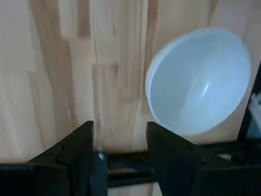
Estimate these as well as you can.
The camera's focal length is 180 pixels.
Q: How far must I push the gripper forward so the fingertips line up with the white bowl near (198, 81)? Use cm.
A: 20.6cm
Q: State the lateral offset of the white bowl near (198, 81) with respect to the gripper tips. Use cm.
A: right 15.1cm
